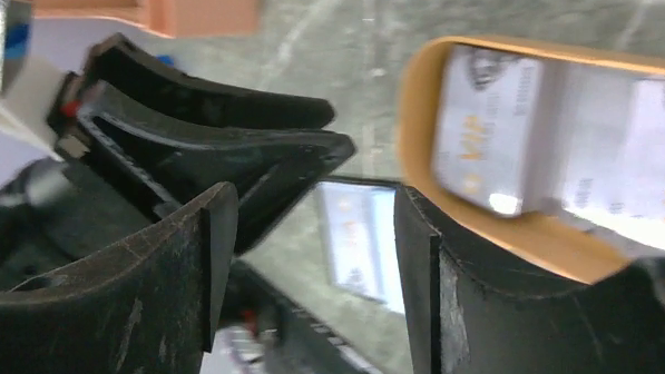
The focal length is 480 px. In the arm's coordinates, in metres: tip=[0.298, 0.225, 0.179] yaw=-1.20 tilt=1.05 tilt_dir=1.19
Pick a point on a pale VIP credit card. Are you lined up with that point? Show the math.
Pale VIP credit card: pixel (487, 112)
Going straight down, the gripper lands at: (568, 124)
Offset right in the picture ~ -0.035 m
Offset up in the picture ~ 0.003 m
Picture right, in the arm's axes = (cos(yaw), sin(yaw)) = (cos(-1.20), sin(-1.20)) = (0.362, -0.932)
Picture up, in the arm's axes = (-sin(yaw), cos(yaw)) = (0.932, 0.362)
Move = offset right * picture right + offset up * picture up = -0.035 * (0.362, -0.932) + 0.003 * (0.932, 0.362) = (-0.010, 0.034) m
New position = tip + move = (0.298, 0.225) + (-0.010, 0.034) = (0.288, 0.259) m
Distance to move = sqrt((-0.010)**2 + 0.034**2) = 0.035 m
Lined up (within 0.02 m)? 0.035 >= 0.02, so no
